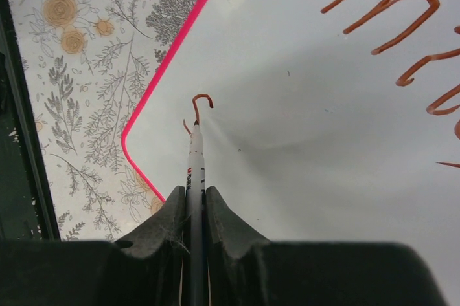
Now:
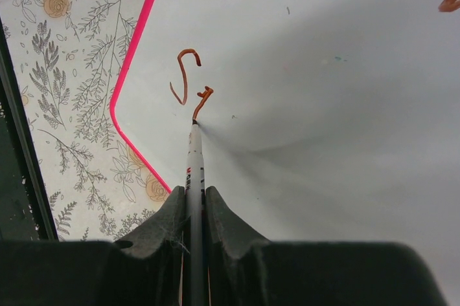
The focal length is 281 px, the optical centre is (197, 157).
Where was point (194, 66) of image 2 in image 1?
[207, 107]
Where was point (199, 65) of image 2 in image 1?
[211, 106]
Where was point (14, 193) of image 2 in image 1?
[23, 214]
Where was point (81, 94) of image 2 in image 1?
[93, 122]
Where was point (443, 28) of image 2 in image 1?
[399, 96]
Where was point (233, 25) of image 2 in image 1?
[243, 79]
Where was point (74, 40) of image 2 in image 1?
[88, 74]
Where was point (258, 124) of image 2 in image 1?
[261, 157]
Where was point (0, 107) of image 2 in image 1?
[15, 132]
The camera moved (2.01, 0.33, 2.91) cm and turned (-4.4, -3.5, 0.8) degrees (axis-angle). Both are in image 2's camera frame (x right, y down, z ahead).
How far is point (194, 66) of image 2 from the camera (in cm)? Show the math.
Same point in image 1: (207, 107)
Lens distortion: small
With the camera's turn undone = (207, 107) rotated by (4.4, 3.5, -0.8) degrees = (224, 84)
Parallax in x = 224 - 194 = 30 px
Pixels from centre = 224 - 197 = 27 px
Depth = (focal length * move right - pixels from centre * move ahead) / parallax = (281 * 2.01 - 27 * 2.91) / 30 = (564.81 - 78.57) / 30 = 486.24 / 30 = 16.2 cm
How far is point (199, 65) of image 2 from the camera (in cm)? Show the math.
Same point in image 1: (211, 106)
Lens distortion: small
With the camera's turn undone = (211, 106) rotated by (4.4, 3.5, -0.8) degrees = (228, 83)
Parallax in x = 228 - 199 = 29 px
Pixels from centre = 228 - 197 = 31 px
Depth = (focal length * move right - pixels from centre * move ahead) / parallax = (281 * 2.01 - 31 * 2.91) / 29 = (564.81 - 90.21) / 29 = 474.6 / 29 = 16.4 cm
